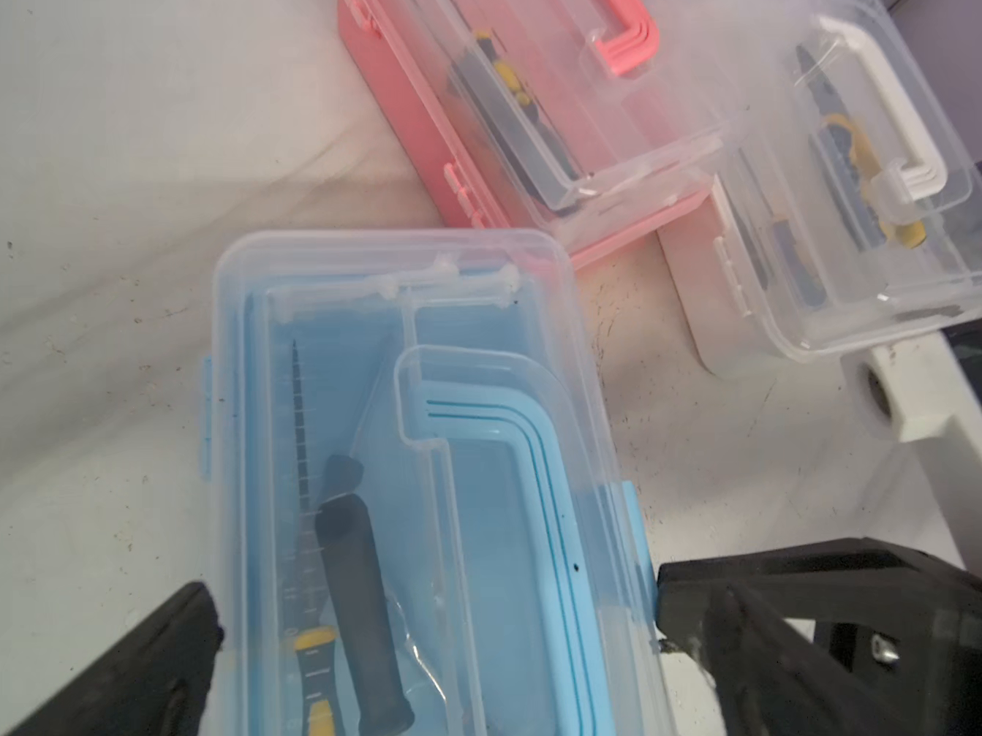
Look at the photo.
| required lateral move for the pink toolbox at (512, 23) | right |
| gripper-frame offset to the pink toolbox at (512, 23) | 2.3 cm to the right, then 10.8 cm up, then 25.8 cm forward |
